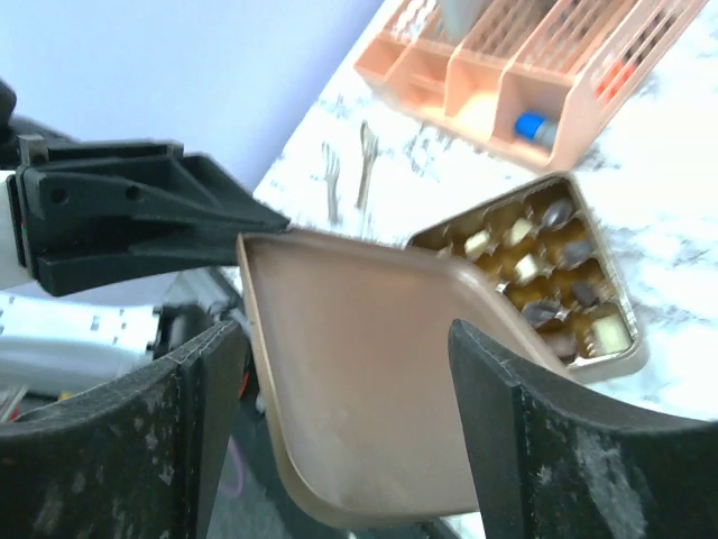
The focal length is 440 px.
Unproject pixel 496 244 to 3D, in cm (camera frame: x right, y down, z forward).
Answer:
(13.8, -2.9, 45.2)

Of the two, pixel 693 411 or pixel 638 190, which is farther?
pixel 638 190

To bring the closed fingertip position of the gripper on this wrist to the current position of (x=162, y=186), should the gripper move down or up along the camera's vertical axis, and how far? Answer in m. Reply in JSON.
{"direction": "up", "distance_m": 0.069}

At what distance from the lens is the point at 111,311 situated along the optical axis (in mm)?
516

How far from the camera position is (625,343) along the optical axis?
356mm

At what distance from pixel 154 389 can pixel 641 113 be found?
0.521 m

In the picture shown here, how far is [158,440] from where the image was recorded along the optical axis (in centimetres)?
8.7

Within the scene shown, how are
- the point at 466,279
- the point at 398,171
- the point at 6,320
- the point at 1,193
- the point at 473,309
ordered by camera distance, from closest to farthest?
the point at 1,193
the point at 473,309
the point at 466,279
the point at 6,320
the point at 398,171

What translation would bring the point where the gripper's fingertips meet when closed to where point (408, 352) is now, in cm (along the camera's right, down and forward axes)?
(3.0, 2.1, 7.9)

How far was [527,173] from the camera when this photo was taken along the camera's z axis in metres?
0.496

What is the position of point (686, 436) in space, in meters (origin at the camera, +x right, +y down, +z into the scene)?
(0.031, 0.016, 0.041)

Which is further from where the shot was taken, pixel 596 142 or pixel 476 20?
pixel 476 20

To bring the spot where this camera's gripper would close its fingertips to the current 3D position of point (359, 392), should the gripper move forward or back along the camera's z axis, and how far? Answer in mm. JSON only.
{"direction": "forward", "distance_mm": 36}

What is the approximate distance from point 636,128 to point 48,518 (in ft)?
1.749

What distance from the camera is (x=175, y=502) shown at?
0.308ft

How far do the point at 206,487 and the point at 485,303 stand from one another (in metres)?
0.238

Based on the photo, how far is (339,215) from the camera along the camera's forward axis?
654 mm

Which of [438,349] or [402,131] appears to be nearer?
[438,349]

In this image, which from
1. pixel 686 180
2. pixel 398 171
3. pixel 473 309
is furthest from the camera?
pixel 398 171

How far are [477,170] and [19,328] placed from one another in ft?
1.793

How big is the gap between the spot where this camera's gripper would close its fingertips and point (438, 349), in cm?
10.7

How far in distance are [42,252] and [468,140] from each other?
470 millimetres

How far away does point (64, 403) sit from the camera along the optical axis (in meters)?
0.077

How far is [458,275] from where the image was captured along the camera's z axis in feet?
1.084

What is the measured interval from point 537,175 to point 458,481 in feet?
1.316

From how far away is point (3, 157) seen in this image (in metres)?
0.250

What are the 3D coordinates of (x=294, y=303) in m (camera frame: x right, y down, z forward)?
(-0.034, 0.015, 0.217)
